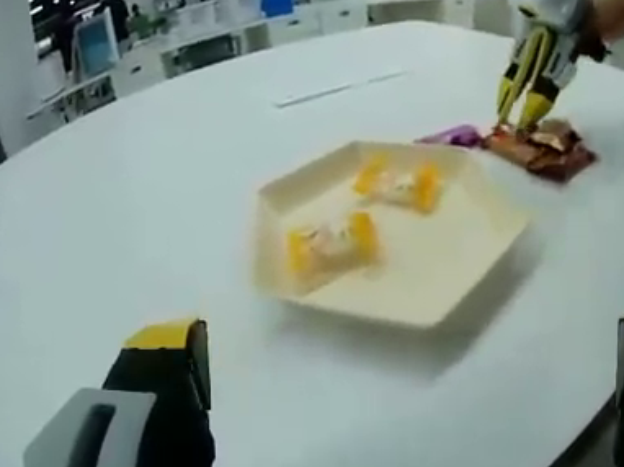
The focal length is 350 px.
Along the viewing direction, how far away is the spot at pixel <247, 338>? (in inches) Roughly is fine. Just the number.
9
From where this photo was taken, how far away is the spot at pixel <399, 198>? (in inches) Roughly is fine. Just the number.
12
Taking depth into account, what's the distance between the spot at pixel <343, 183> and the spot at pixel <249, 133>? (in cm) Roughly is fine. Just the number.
23
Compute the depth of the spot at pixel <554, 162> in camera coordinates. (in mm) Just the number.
282
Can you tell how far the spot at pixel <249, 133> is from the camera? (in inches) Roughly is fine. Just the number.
20
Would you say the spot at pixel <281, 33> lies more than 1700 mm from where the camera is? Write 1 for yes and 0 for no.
1
